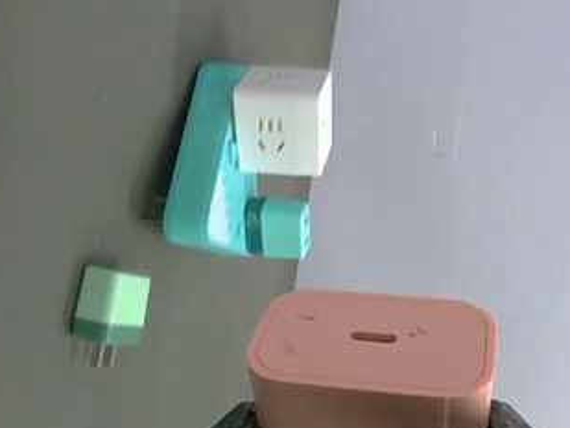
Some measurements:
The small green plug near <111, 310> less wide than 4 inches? yes
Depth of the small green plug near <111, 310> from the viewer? 16.8 inches
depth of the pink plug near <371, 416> 4.7 inches
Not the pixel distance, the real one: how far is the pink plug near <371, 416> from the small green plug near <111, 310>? 13.6 inches
